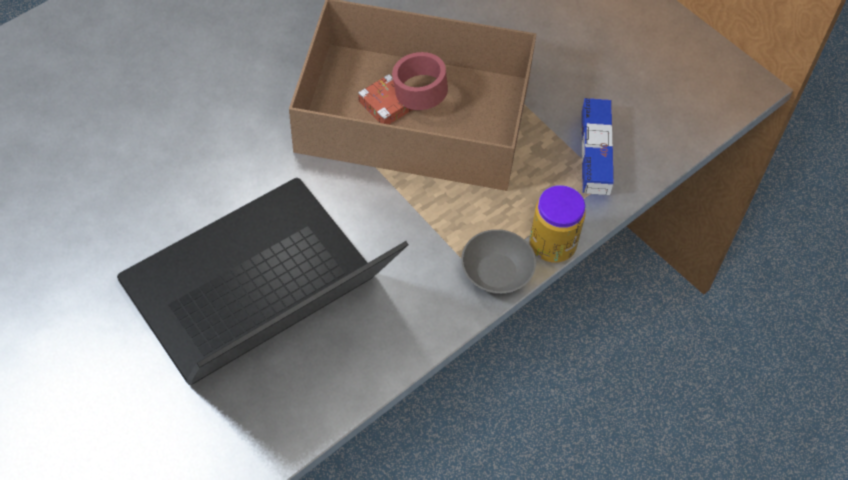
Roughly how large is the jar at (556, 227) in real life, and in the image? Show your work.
Real span: about 12.9 cm
Edges: (550, 261), (565, 186)
Span in the image = sqrt((565 - 550)^2 + (261 - 186)^2) = 76 px
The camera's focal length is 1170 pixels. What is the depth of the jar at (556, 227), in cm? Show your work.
Distance from the camera = focal length * real span / span in the image = 1170 * 12.9 / 76 = 198.6 cm
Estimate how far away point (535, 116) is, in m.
2.112
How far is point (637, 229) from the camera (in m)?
2.856
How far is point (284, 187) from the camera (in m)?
1.996
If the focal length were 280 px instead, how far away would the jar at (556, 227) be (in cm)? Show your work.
Distance from the camera = focal length * real span / span in the image = 280 * 12.9 / 76 = 47.5 cm
